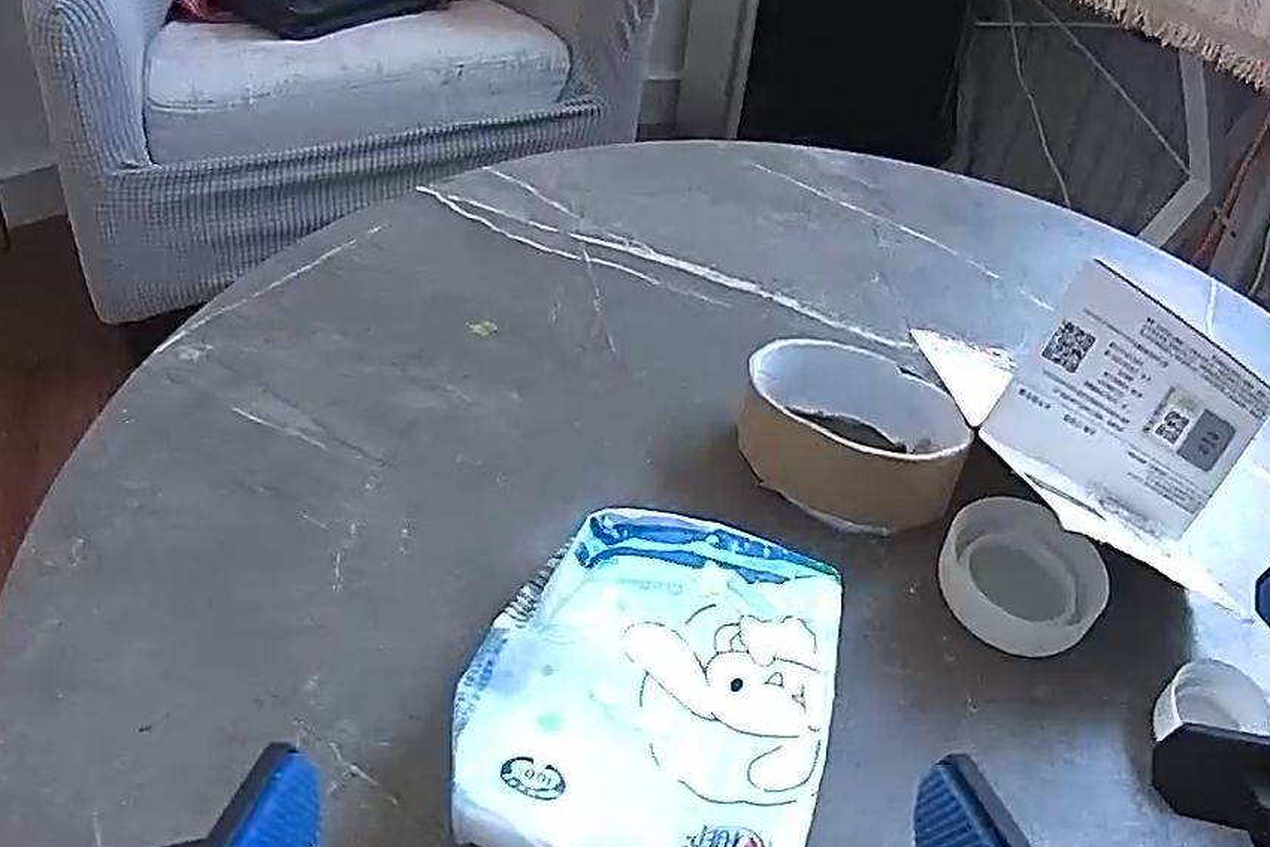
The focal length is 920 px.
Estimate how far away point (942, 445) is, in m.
0.219
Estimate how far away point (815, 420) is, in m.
0.237
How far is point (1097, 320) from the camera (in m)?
0.184
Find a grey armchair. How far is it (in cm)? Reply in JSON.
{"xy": [335, 35], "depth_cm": 93.8}
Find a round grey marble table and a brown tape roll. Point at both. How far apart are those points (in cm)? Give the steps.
Round grey marble table: pixel (351, 484), depth ≈ 20.6 cm
Brown tape roll: pixel (849, 451), depth ≈ 19.7 cm
Gap in the image plane ≈ 11.2 cm
Depth gap = 20.6 − 19.7 = 0.9 cm
Total distance = √(gap in the image plane² + depth gap²) = √(11.2² + 0.9²) = 11.2 cm
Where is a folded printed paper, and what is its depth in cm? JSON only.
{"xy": [1140, 395], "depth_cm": 19.3}
